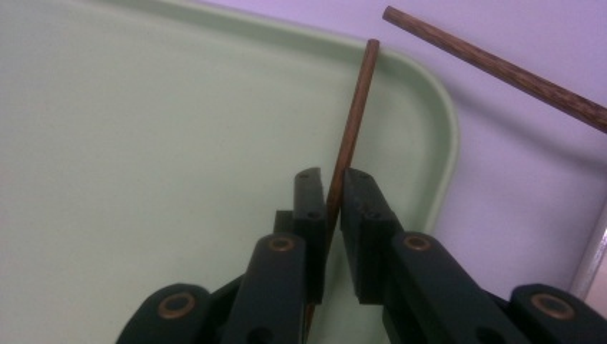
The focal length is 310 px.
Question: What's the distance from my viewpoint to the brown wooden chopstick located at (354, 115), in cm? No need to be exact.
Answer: 12 centimetres from the camera.

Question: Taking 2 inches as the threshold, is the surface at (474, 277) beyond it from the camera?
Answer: Yes.

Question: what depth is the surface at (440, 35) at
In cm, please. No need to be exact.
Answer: 11 centimetres, roughly.

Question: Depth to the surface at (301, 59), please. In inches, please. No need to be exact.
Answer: I'd estimate 5 inches.

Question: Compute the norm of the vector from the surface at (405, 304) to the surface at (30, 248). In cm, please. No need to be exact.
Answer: About 19 centimetres apart.

